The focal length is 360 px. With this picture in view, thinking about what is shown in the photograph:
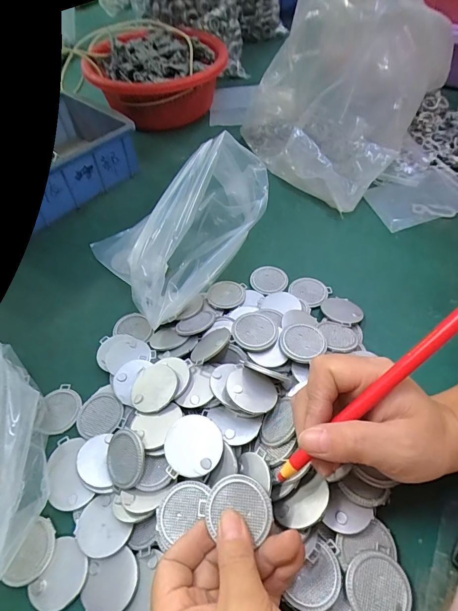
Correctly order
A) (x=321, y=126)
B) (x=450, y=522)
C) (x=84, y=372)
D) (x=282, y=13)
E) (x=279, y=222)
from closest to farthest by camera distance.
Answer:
1. (x=450, y=522)
2. (x=84, y=372)
3. (x=279, y=222)
4. (x=321, y=126)
5. (x=282, y=13)

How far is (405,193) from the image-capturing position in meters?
0.470

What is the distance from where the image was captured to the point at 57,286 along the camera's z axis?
1.359 ft

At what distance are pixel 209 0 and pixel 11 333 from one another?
64.4 centimetres

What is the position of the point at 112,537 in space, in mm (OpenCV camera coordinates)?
(-80, 160, 251)

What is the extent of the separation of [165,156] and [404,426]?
0.502m

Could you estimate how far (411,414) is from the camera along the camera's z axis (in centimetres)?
20.4

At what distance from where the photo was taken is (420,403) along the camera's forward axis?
0.207 m

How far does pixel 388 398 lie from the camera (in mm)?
206

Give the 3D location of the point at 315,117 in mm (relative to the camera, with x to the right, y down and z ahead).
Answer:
(123, -267, 514)

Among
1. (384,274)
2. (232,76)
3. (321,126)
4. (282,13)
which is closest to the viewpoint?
(384,274)

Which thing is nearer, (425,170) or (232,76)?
(425,170)

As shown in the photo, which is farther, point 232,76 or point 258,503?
point 232,76

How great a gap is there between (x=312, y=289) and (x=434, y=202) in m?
0.215

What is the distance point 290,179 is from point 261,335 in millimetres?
263

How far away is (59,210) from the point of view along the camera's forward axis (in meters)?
0.472

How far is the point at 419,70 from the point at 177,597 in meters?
0.577

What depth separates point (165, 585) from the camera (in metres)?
0.193

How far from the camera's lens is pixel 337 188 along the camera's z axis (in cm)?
45.8

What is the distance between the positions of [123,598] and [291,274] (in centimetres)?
31.3

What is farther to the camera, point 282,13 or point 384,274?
point 282,13

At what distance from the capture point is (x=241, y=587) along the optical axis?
0.577 feet

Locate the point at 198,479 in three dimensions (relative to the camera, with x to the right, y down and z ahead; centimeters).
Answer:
(-2.1, 11.9, 24.8)
